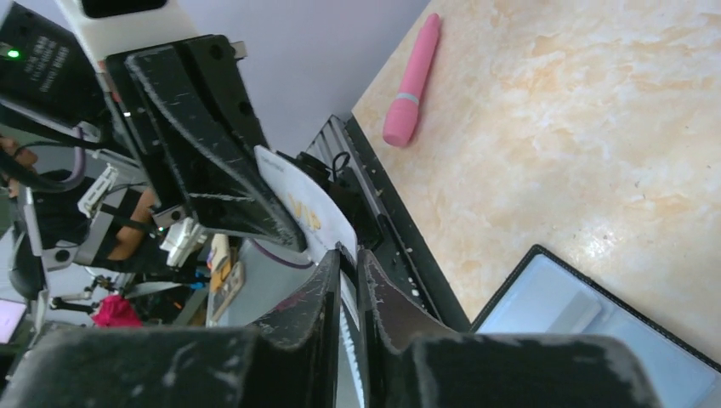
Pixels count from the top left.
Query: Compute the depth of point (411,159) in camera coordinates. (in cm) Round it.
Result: Roughly 51 cm.
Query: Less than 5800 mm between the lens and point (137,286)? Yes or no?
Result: Yes.
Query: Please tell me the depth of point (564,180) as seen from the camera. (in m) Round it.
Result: Its depth is about 0.32 m.
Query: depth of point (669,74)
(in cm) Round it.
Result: Approximately 29 cm.
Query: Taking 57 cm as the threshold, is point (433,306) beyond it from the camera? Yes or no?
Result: No.
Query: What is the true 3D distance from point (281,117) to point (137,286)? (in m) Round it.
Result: Somewhere around 2.26 m.
